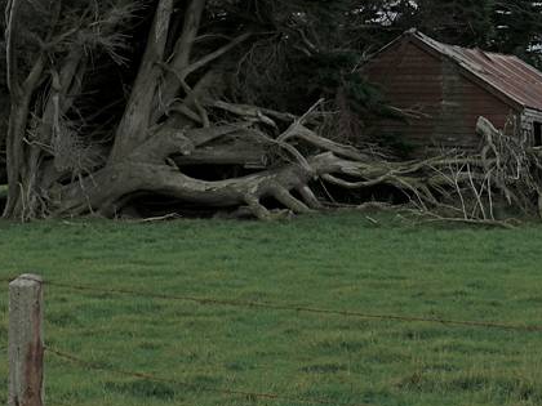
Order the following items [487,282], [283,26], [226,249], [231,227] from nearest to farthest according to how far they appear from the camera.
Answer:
[487,282]
[226,249]
[231,227]
[283,26]

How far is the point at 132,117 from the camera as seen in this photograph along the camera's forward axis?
30639mm

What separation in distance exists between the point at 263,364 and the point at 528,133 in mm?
22398

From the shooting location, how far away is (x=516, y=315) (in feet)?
44.0

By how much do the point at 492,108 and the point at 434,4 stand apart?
5087 millimetres

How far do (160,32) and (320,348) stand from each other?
2042 cm

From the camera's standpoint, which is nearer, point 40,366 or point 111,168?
point 40,366

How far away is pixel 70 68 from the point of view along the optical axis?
29120mm

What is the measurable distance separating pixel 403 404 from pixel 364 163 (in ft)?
69.7

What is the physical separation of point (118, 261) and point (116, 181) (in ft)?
34.1

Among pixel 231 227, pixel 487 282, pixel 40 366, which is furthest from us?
pixel 231 227

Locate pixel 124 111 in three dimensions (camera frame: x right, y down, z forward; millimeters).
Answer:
(-3975, -2486, 31925)

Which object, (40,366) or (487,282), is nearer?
(40,366)

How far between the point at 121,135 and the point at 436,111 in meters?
9.22

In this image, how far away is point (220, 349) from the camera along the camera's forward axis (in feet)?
36.6

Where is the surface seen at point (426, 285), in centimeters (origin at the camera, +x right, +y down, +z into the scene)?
(206, 109, 1592)

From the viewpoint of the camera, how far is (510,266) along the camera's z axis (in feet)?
59.1

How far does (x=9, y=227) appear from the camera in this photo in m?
26.8

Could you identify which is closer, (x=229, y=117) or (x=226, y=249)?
(x=226, y=249)

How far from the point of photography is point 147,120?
3070cm

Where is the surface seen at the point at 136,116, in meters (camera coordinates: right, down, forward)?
(-3.51, -2.25, 30.64)

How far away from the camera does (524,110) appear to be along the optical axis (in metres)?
32.8

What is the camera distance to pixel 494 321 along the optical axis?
12815 mm
